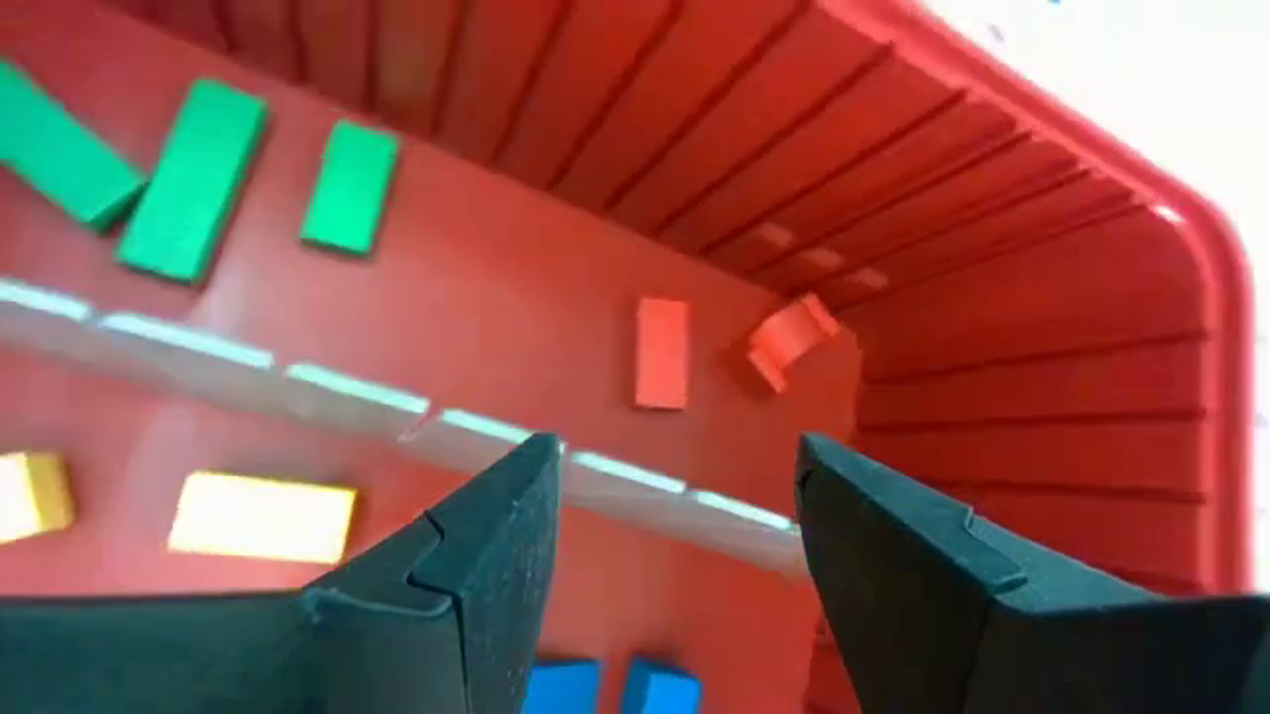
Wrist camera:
(1) Without touching the camera, which way should the yellow cube at (249, 516) be moved sideways so that it's centred horizontally in the frame?
Solution: right
(2) Is the yellow cube at (249, 516) less than 7 centimetres wide from edge to edge? Return a boolean.
Solution: true
(3) To put the yellow cube at (249, 516) where the blue block at (659, 687) is, should it go right or left in the photo?
Solution: right
(4) Quick check: is the red block at (663, 314) narrow enough for fingers that open to 6 centimetres? Return a boolean.
Solution: true
(5) Using the yellow cube at (249, 516) as the origin, is the blue block at (659, 687) up or down along the image's vertical axis?
Solution: down
